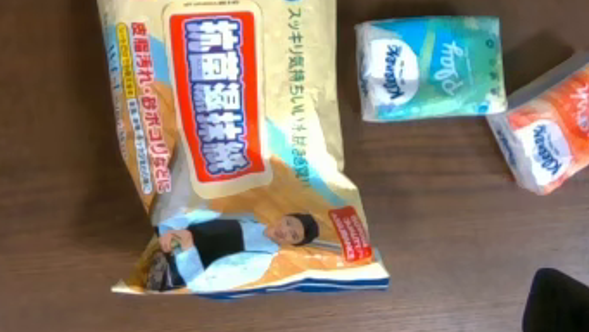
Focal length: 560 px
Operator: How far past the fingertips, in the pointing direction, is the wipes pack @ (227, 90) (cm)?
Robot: ~18.6 cm
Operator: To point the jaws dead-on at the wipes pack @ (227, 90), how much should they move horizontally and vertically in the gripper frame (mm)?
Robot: 13 mm to the left; 45 mm down
